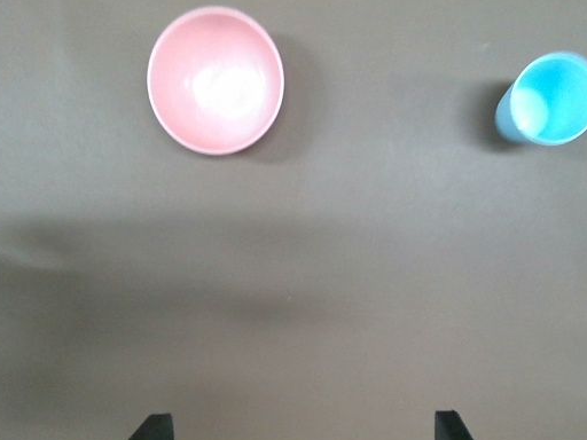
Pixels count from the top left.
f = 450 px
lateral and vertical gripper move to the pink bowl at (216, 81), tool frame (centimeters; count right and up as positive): [-11, 21]
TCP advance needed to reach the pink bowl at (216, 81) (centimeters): 33
